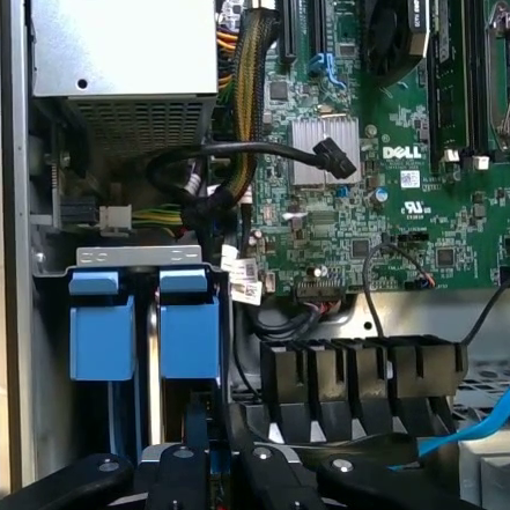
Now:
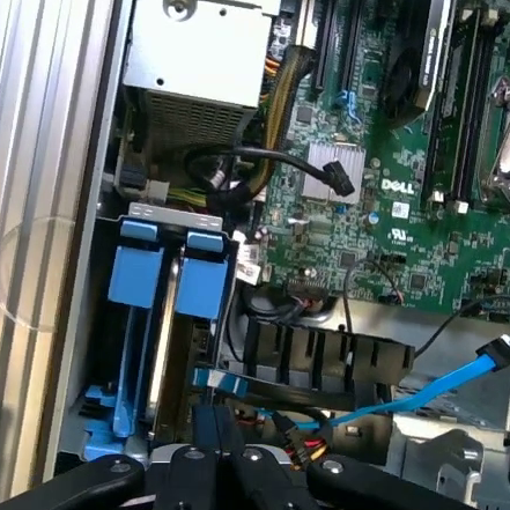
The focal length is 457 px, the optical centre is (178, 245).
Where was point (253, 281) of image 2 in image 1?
[257, 301]
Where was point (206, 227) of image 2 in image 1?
[181, 261]
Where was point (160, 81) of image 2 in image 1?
[82, 83]
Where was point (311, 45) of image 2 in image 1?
[271, 6]
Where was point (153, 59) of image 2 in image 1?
[67, 55]
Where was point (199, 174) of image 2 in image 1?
[170, 183]
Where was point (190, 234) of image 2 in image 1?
[162, 274]
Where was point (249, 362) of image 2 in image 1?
[269, 402]
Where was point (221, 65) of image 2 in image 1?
[159, 46]
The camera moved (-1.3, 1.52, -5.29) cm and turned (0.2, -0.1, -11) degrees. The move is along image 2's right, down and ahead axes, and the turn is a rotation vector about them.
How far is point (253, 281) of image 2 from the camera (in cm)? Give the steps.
In image 1: (257, 301)
Lens distortion: small
Without the rotation = (257, 301) rotated by (-0.2, 0.1, 11) degrees = (246, 317)
Shift in y = 317 − 281 = 36 px
Pixels from centre = 317 − 245 = 72 px
Depth = (focal length × move down − pixels from centre × move ahead) ÷ shift = (457 × 1.52 − 72 × (-5.29)) ÷ 36 = (694.64 − (-380.88)) ÷ 36 = 1075.52 ÷ 36 = 29.9 cm
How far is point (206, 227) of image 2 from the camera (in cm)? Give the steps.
In image 1: (181, 261)
Lens distortion: small
Without the rotation = (181, 261) rotated by (-0.2, 0.1, 11) degrees = (179, 263)
Shift in y = 263 − 227 = 36 px
Pixels from centre = 263 − 245 = 18 px
Depth = (focal length × move down − pixels from centre × move ahead) ÷ shift = (457 × 1.52 − 18 × (-5.29)) ÷ 36 = (694.64 − (-95.22)) ÷ 36 = 789.86 ÷ 36 = 21.9 cm
